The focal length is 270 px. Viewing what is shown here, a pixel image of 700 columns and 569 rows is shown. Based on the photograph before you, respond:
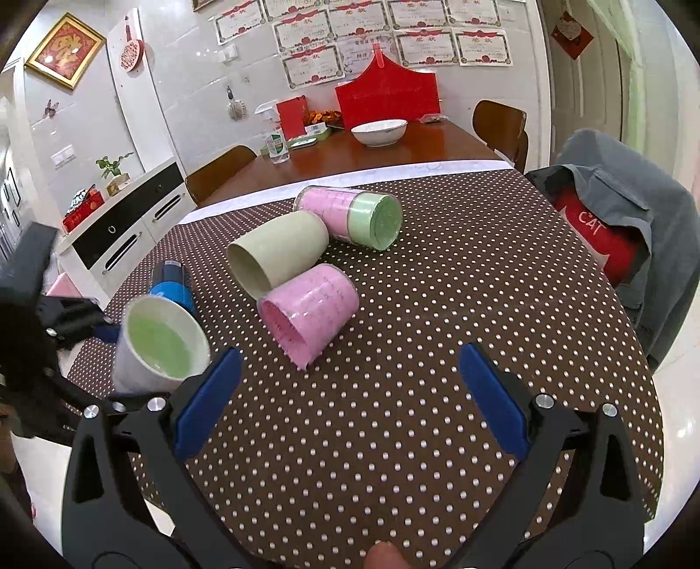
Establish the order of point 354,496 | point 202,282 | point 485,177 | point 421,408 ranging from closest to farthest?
point 354,496 → point 421,408 → point 202,282 → point 485,177

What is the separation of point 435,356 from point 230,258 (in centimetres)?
23.4

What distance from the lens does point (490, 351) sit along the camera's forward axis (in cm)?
19.0

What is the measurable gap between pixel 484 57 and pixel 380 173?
1037 mm

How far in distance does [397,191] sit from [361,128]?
0.452 metres

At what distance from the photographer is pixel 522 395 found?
0.067m

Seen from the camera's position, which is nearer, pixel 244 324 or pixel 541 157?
pixel 244 324

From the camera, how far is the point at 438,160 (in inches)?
21.07

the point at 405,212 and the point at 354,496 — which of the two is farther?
the point at 405,212

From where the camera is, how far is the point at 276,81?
105.3 centimetres

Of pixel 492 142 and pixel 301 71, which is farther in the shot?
pixel 301 71

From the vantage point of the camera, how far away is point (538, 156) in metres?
1.118

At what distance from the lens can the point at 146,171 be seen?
1.367 m

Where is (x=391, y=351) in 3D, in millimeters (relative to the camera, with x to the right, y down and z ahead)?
(33, 67, 215)

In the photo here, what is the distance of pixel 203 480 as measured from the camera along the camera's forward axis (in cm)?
14.3

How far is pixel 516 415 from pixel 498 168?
513 millimetres

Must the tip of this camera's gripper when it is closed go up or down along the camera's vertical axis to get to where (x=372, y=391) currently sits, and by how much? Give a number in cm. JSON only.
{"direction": "down", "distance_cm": 5.6}

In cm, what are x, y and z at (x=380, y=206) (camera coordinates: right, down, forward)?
(3.2, -7.0, 28.9)

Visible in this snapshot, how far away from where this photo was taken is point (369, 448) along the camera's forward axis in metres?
0.156

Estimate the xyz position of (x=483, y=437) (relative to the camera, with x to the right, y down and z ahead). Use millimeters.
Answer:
(89, 112, 141)

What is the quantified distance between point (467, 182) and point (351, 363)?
37.0 centimetres

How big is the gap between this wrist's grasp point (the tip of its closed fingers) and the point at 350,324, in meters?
0.119

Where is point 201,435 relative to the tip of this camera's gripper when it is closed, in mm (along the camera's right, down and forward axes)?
(-52, 19, -61)

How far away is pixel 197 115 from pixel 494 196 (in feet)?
5.126

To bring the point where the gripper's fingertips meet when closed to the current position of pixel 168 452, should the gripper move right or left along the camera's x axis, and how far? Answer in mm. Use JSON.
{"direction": "left", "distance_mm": 48}

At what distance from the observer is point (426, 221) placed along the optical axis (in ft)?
1.147

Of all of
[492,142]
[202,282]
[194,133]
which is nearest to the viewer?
[202,282]
